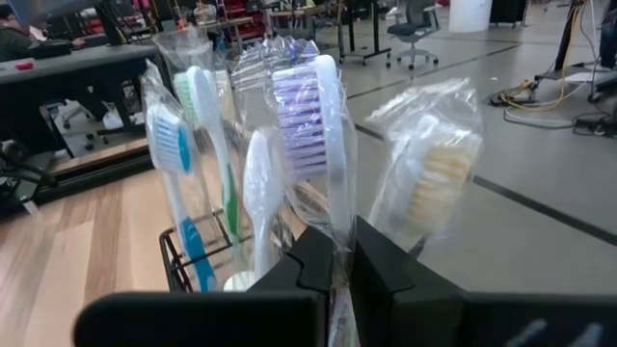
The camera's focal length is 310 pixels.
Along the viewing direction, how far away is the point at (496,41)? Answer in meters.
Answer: The depth is 4.79 meters.
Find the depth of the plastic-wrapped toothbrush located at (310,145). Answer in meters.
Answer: Maybe 0.08 meters.
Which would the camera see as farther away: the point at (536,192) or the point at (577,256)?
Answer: The point at (536,192) is further.
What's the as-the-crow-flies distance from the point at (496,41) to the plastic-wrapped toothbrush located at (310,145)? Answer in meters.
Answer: 5.89 meters
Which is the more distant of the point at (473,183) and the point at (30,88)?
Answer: The point at (473,183) is further.
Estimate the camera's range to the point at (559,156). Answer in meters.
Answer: Depth: 1.96 meters.
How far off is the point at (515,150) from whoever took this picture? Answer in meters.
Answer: Around 2.09 meters.
